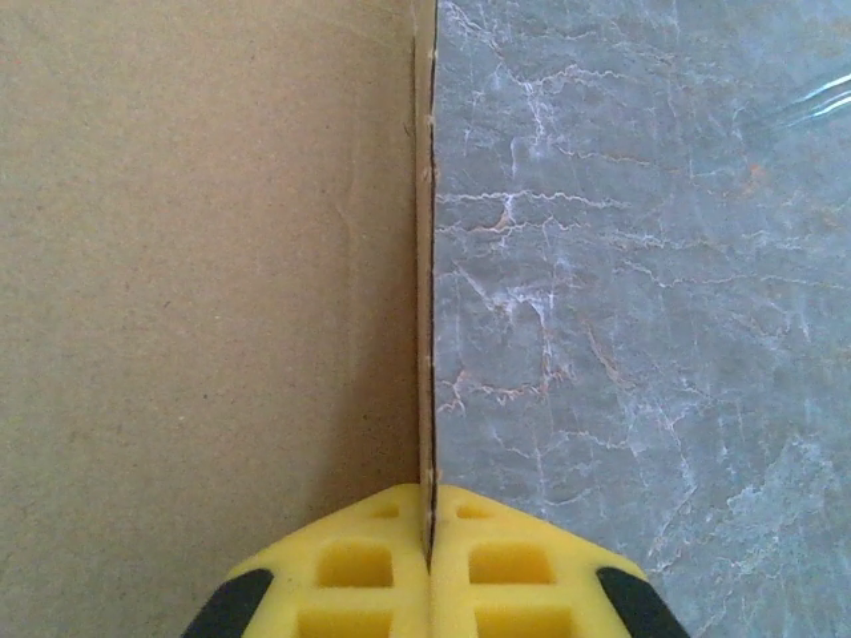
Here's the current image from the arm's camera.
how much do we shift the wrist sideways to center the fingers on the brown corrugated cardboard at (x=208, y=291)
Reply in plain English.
I need to move sideways to line up with the brown corrugated cardboard at (x=208, y=291), and the move is 1.8in to the left.
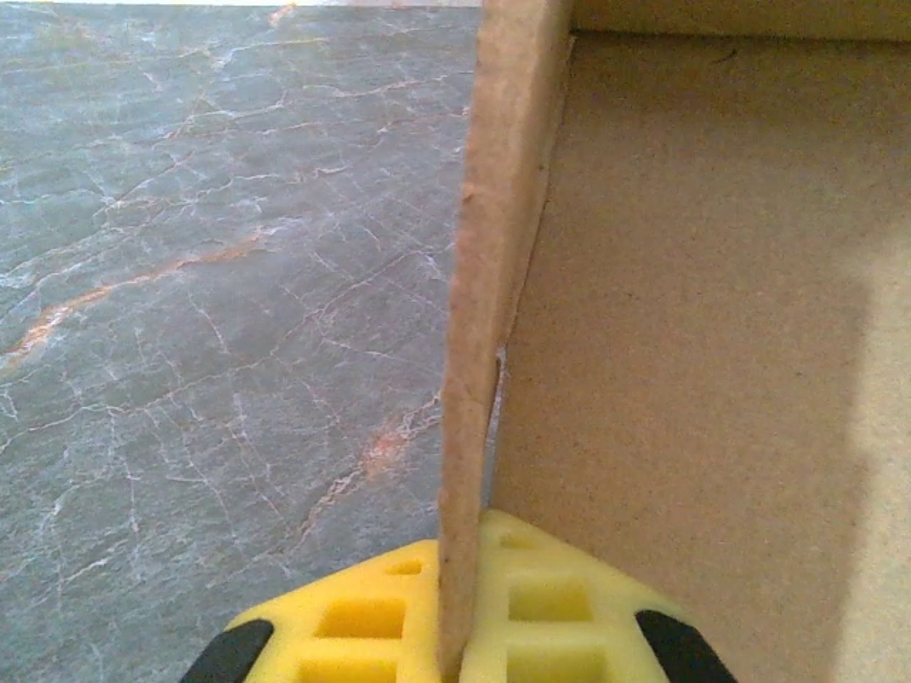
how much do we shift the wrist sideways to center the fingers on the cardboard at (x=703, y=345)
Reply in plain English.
I need to move sideways to line up with the cardboard at (x=703, y=345), and the move is 1.7in to the right.
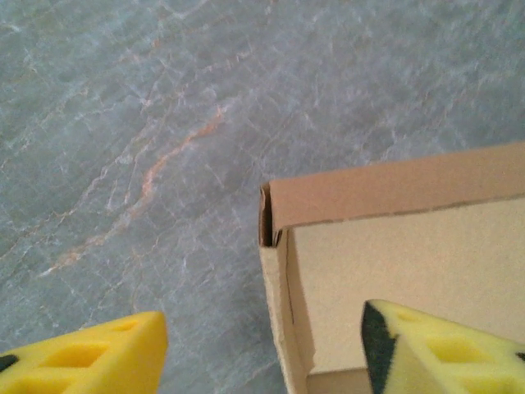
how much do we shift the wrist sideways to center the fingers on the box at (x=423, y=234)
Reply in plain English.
I need to move sideways to line up with the box at (x=423, y=234), and the move is 4.1in to the right.
